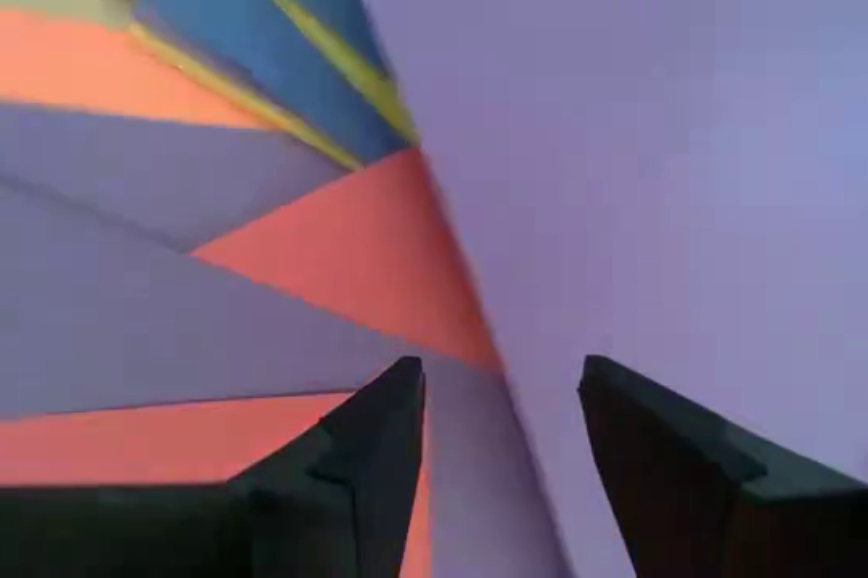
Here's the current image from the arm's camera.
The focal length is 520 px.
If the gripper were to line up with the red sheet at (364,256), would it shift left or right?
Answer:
Left
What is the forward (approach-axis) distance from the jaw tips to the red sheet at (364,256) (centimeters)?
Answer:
5.1cm
